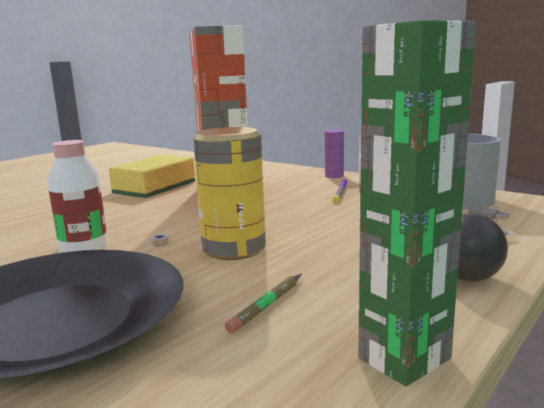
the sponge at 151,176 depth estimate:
72.7 centimeters
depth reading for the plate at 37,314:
38.6 centimeters
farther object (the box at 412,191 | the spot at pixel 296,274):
the spot at pixel 296,274
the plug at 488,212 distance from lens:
58.1 centimeters
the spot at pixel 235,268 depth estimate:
46.9 centimeters
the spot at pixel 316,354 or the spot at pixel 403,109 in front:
the spot at pixel 403,109
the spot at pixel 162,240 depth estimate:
52.9 centimeters
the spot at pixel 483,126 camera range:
271.0 centimeters
